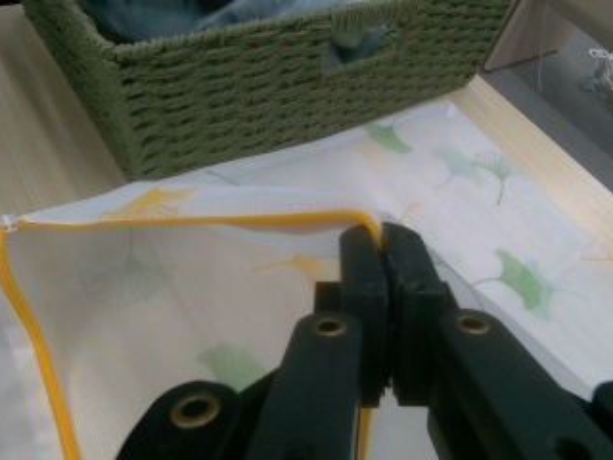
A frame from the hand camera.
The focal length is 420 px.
1. Estimate how far from the lens point x=29, y=64 is. Use meters.
0.367
2. What is the distance between the camera and point x=564, y=253 (meters)?
0.347
3. Depth estimate for point x=506, y=83, please. Use meters.
1.670
4. Which of point x=62, y=347 and point x=353, y=68 is at the front, depth-wise?
point x=62, y=347
5. Depth comparison between point x=54, y=85 and point x=320, y=265: which is farther?
point x=54, y=85
6. If I drew a straight line from point x=320, y=265 to point x=353, y=68, how long would it be (meters)?
0.157
